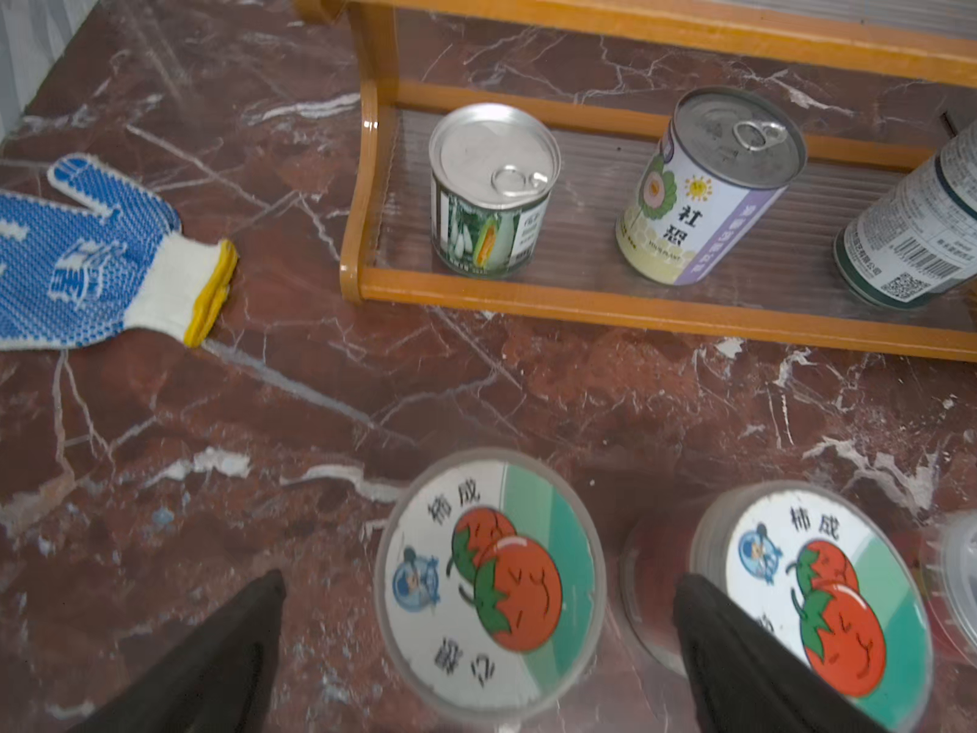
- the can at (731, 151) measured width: 6.9 cm
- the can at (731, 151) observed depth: 22.3 cm
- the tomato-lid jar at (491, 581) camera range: 14.5 cm
